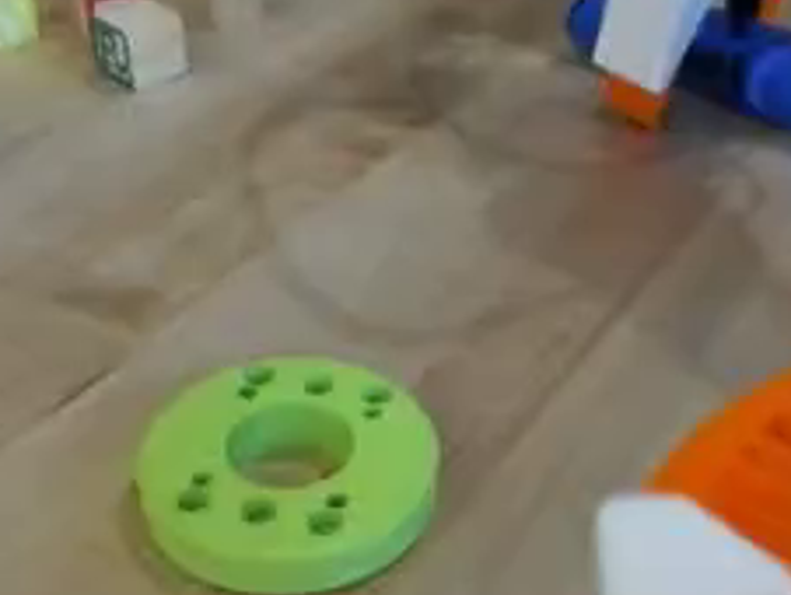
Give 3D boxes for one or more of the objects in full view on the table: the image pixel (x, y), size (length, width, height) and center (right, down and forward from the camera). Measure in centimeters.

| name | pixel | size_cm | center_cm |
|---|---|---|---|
| green plastic disc | [271, 474] | [8.4, 8.2, 2.0] | [-3.0, 5.5, 38.7] |

